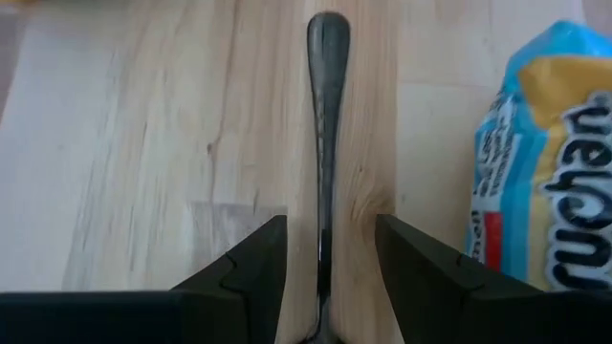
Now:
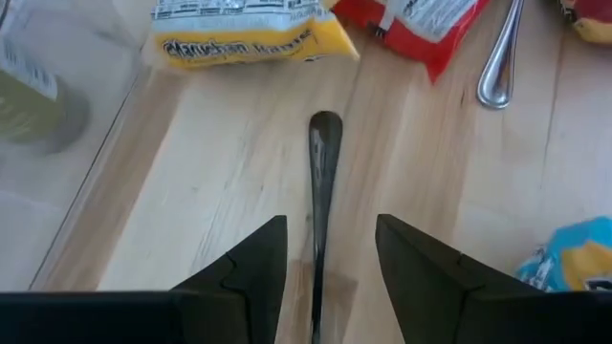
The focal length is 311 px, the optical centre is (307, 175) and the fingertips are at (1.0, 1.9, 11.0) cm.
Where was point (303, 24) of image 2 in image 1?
out of view
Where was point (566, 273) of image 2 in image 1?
[533, 108]
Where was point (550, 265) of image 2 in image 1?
[512, 105]
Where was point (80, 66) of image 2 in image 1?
out of view
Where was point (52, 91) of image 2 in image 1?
out of view
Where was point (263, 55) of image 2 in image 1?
out of view
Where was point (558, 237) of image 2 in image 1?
[513, 66]
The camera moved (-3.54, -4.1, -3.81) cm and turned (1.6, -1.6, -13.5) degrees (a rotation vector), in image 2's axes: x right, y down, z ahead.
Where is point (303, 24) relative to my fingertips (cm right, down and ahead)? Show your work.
Match in image 1: out of view, so can't triangulate
Depth ~ 12.8 cm
Right of the camera = (x - centre x) * depth / focal length = (303 - 307) * 12.8 / 311 = -0.2 cm
Down from the camera = (y - centre y) * depth / focal length = (24 - 175) * 12.8 / 311 = -6.2 cm
From the fingertips = (right, down, depth) - fingertips = (-0.2, -6.2, 12.8) - (1.0, 1.9, 11.0) = (-1.2, -8.1, 1.8) cm
Is that point where the fingertips would close? no
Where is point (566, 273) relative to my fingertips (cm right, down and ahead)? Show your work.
Match in image 1: (533, 108)
Lens distortion: small
Corrected for the turn = (533, 108) rotated by (-1.6, 1.6, 13.5) degrees = (554, 172)
Disparity in y = 172 - 273 = -101 px
Pixels from centre = 172 - 175 = -3 px
Depth = (focal length * move down - pixels from centre * move ahead) / disparity = (311 * (-4.1) - (-3) * (-3.81)) / (-101) = (-1275.1 - 11.43) / (-101) = -1286.53 / (-101) = 12.7 cm
Right of the camera ~ 10.7 cm
Down from the camera ~ 4.1 cm
From the fingertips = (right, down, depth) - fingertips = (10.7, 4.1, 12.7) - (1.0, 1.9, 11.0) = (9.7, 2.2, 1.7) cm
Is that point where the fingertips would close? no
